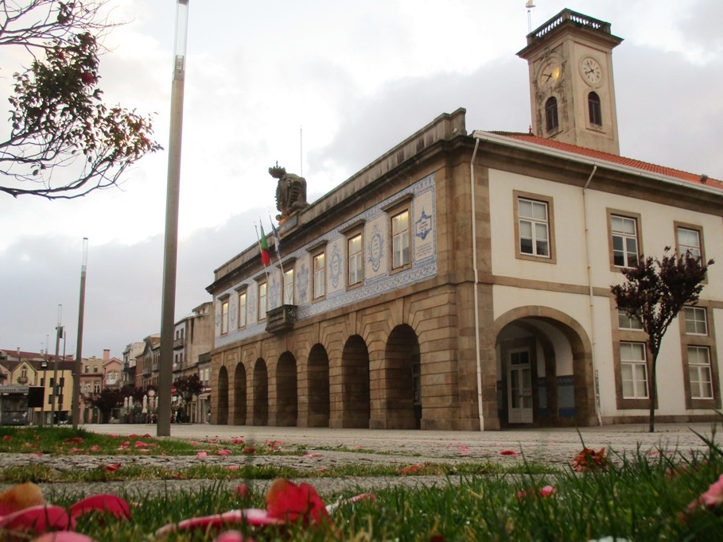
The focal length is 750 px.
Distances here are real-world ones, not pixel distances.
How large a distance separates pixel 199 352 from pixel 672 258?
67.4 meters

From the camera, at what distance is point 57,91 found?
10.1 metres

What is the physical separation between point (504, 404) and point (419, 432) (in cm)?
787

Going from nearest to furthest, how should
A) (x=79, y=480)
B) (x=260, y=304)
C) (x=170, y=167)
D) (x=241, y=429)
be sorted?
(x=79, y=480) → (x=170, y=167) → (x=241, y=429) → (x=260, y=304)

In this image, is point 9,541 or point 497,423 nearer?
point 9,541

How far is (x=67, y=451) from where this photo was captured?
22.5ft

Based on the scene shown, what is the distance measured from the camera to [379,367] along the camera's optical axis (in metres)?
24.3

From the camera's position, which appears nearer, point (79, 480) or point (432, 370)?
point (79, 480)

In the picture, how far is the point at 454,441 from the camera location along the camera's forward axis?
1144cm

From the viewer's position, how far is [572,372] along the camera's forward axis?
22395 mm

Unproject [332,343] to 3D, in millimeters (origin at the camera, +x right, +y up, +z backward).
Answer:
(-1074, -2730, -28149)

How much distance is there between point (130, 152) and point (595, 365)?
52.0ft

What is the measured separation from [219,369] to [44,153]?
33941 millimetres

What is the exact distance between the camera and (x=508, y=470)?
4.10 metres

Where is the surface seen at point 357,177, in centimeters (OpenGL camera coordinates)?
(-14, 339, -2720)

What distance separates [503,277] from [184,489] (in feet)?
62.1

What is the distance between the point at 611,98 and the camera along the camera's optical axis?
3355 cm

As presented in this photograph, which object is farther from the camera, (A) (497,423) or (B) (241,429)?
(B) (241,429)

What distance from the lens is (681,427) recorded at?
18.0 meters

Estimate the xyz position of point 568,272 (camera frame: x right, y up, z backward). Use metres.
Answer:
(6.25, -0.04, -22.61)

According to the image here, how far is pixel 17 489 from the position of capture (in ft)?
4.61

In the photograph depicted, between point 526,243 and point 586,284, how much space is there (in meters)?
2.44

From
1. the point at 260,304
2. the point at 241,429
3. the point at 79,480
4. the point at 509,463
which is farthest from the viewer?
the point at 260,304
